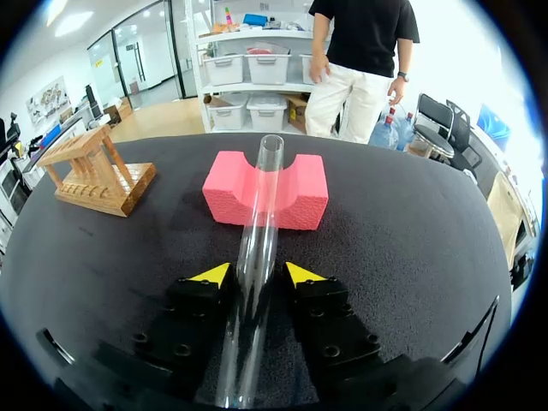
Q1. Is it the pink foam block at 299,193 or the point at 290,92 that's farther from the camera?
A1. the point at 290,92

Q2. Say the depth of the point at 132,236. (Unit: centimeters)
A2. 12.8 centimeters

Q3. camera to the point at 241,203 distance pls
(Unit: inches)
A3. 4.6 inches

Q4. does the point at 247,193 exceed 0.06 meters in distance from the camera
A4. yes

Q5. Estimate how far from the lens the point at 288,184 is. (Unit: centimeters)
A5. 12.2 centimeters

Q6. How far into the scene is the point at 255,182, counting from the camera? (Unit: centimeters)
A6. 12.9 centimeters

